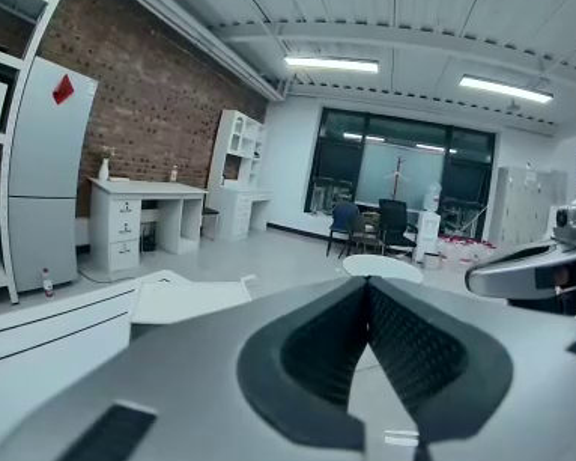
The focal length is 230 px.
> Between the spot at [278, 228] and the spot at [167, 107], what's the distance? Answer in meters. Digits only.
2.79
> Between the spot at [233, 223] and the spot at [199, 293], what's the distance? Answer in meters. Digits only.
3.00
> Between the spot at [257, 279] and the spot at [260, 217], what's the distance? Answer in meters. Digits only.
1.97
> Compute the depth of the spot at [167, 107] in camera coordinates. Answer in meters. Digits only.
2.55
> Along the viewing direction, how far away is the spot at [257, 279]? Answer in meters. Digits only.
2.56
